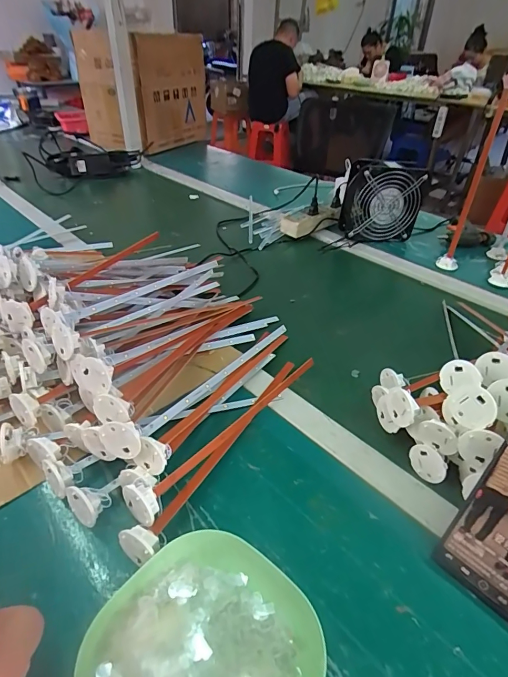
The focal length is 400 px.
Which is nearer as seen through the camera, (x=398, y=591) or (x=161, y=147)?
(x=398, y=591)

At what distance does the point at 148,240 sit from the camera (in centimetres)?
64.9

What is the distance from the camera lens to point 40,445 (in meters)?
0.376

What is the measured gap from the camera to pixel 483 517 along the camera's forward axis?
31.8cm

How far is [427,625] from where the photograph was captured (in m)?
0.297

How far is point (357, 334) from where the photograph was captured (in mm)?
625

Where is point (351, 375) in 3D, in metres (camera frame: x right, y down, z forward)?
(0.130, 0.049, 0.537)

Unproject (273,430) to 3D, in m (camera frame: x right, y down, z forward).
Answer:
(0.021, 0.101, 0.440)

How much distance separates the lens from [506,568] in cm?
30.4

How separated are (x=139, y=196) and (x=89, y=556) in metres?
1.022

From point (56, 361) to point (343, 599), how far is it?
0.358 m

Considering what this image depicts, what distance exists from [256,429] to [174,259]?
1.221 feet

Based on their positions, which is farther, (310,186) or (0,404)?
(310,186)

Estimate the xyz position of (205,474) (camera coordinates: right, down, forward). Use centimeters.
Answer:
(-4.6, 12.9, 38.3)

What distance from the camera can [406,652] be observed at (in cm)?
28.4

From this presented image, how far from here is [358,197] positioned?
840 millimetres

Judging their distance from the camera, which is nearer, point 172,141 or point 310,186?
point 310,186

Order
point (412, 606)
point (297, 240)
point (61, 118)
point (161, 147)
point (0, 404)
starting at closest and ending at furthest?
point (412, 606)
point (0, 404)
point (297, 240)
point (161, 147)
point (61, 118)

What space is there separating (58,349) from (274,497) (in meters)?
0.261

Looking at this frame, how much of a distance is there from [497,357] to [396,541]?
214 mm

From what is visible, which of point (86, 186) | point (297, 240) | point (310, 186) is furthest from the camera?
point (86, 186)

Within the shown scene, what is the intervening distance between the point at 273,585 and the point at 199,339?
0.295m

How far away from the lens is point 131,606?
288mm
